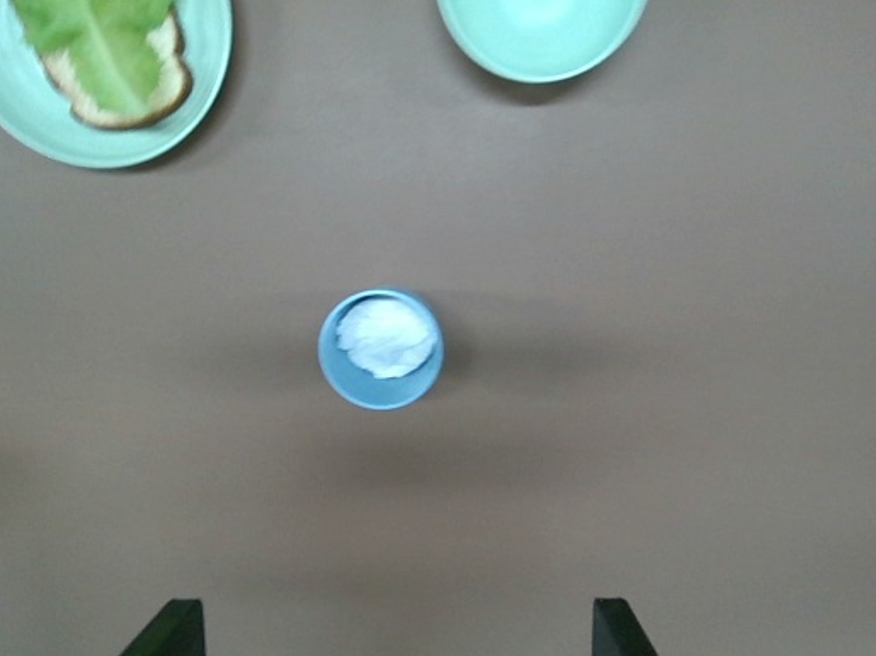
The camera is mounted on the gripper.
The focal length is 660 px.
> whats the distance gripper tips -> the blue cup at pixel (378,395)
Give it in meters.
approximately 0.328 meters
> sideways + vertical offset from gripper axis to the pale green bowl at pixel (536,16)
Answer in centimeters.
right: 7.6 centimeters / up: 28.1 centimeters
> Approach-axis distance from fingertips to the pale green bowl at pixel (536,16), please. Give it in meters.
approximately 0.325 meters
